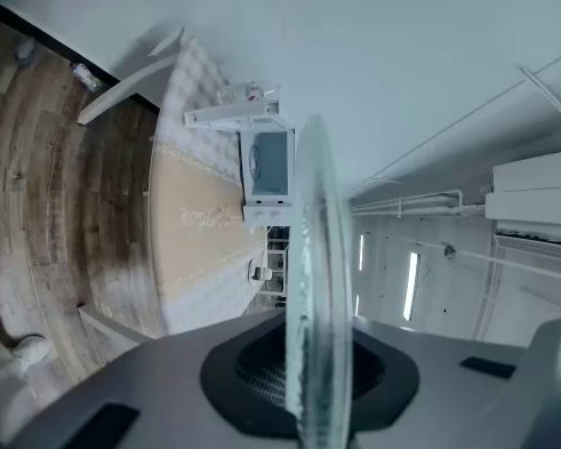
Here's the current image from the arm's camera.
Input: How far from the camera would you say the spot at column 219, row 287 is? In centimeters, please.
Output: 60.8
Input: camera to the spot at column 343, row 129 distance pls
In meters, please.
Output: 1.266
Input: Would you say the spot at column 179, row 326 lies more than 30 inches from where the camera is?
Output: nope
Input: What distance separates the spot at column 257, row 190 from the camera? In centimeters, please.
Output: 86.6
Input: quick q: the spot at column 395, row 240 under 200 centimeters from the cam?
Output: nope
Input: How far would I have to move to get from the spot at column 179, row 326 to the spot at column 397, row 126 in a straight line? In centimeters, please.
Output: 166.0
